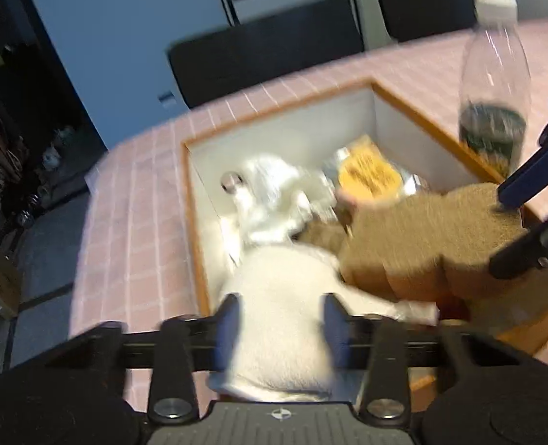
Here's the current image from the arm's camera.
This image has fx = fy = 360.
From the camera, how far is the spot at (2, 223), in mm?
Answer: 2054 millimeters.
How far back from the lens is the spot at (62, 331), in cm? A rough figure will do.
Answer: 135 centimeters.
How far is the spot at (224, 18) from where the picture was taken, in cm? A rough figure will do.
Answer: 170 centimeters.
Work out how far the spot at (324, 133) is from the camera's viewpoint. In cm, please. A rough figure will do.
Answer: 39 centimeters.
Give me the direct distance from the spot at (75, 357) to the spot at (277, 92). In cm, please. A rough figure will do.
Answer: 64 centimeters.
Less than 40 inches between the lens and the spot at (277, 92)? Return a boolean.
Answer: True
